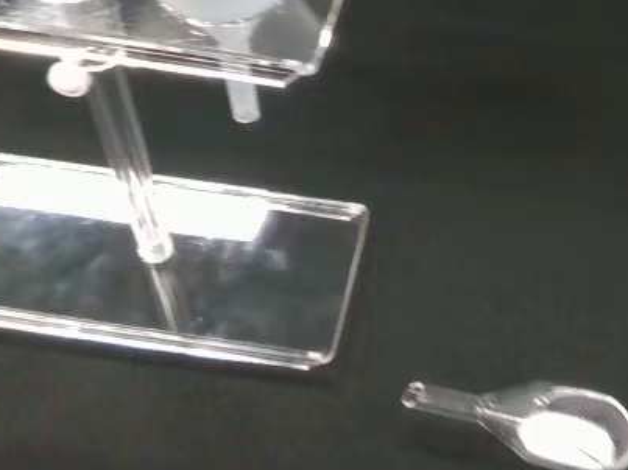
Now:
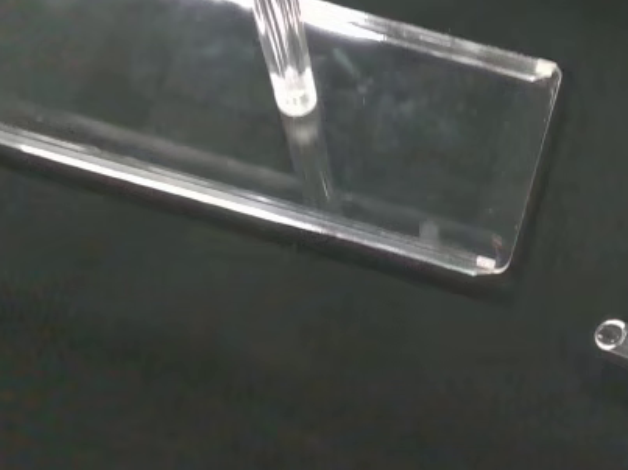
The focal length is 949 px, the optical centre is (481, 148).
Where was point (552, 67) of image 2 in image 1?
[361, 208]
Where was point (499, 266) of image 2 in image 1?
[325, 357]
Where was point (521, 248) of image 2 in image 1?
[343, 342]
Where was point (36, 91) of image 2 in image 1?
out of view
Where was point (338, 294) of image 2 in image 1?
[194, 396]
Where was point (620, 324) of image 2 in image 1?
[420, 385]
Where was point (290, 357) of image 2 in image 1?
[155, 449]
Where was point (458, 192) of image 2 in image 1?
[291, 307]
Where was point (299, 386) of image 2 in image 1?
out of view
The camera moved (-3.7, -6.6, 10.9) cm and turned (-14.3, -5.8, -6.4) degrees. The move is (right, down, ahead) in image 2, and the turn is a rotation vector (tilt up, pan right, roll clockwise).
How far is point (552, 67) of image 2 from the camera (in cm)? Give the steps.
In image 1: (361, 208)
Lens distortion: small
Without the rotation = (361, 208) rotated by (14.3, 5.8, 6.4) degrees = (464, -39)
Shift in y = -39 - 67 = -106 px
Pixels from centre = -39 - 148 = -187 px
Depth = (focal length × move down - pixels from centre × move ahead) / shift = (949 × (-6.6) - (-187) × 10.9) / (-106) = (-6263.4 - (-2038.3)) / (-106) = -4225.1 / (-106) = 39.9 cm
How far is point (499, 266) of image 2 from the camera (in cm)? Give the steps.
In image 1: (325, 357)
Lens distortion: small
Without the rotation = (325, 357) rotated by (14.3, 5.8, 6.4) degrees = (416, 103)
Shift in y = 103 - 266 = -163 px
Pixels from centre = 103 - 148 = -45 px
Depth = (focal length × move down - pixels from centre × move ahead) / shift = (949 × (-6.6) - (-45) × 10.9) / (-163) = (-6263.4 - (-490.5)) / (-163) = -5772.9 / (-163) = 35.4 cm
